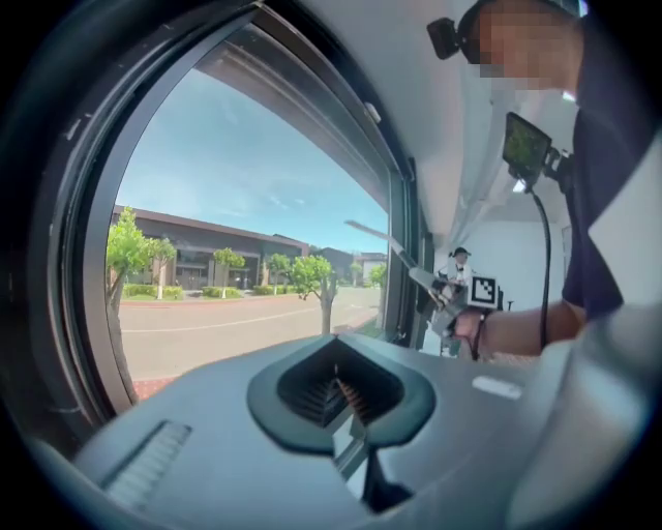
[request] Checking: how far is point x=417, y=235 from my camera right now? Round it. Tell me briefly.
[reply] Depth: 61 cm.
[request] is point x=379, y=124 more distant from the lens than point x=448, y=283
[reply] Yes
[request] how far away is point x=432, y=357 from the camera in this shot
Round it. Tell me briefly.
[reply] The depth is 7 cm.
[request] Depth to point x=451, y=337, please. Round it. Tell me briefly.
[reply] 26 cm or so.
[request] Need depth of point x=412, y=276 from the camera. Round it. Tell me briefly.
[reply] Depth: 34 cm.
